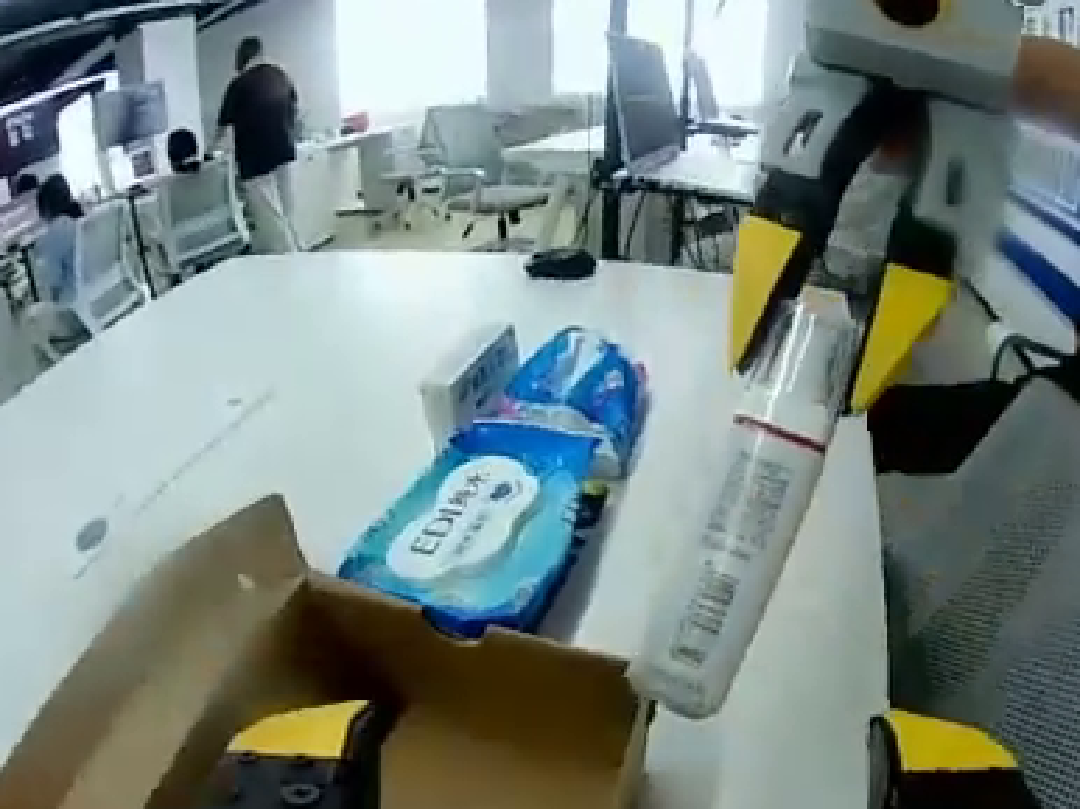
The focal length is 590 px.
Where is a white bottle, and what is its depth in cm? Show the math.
Location: (714, 603)
Edge pixels: (717, 495), (798, 527)
Span in the image = √((798 - 717)² + (527 - 495)²) = 87 px
Real span ≈ 2.4 cm
Depth = focal length · real span / span in the image = 590 · 2.4 / 87 = 16.3 cm
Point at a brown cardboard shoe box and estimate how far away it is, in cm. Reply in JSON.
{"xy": [516, 748], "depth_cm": 25.2}
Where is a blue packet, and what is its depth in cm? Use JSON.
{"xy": [477, 541], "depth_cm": 31.2}
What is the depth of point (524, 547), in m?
0.314
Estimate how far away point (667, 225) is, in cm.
197.9
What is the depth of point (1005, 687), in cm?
23.7
